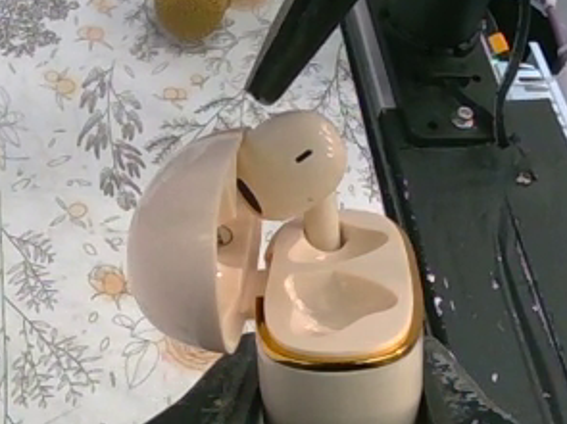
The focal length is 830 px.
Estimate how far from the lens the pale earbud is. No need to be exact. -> Approx. 12 cm
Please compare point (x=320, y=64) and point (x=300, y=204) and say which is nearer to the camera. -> Point (x=300, y=204)
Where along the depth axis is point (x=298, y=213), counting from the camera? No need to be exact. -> Approx. 13 cm
